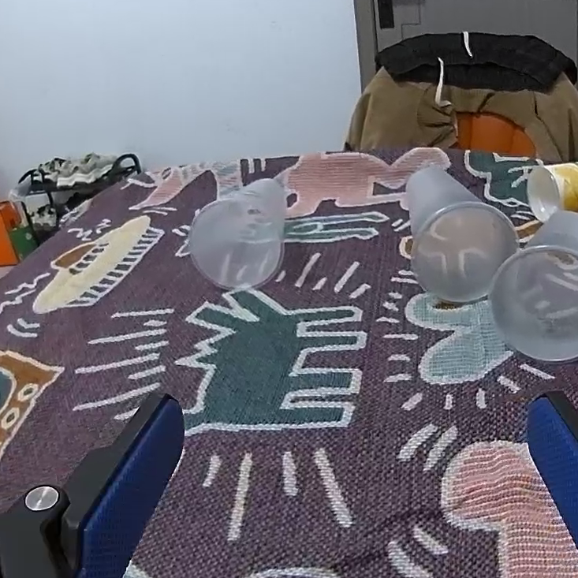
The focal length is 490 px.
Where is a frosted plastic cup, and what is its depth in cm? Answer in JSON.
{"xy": [462, 238], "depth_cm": 37.7}
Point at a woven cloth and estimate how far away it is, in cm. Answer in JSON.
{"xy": [356, 523], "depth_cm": 23.3}
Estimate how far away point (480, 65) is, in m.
1.102
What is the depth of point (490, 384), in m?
0.312
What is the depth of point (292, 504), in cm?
24.7
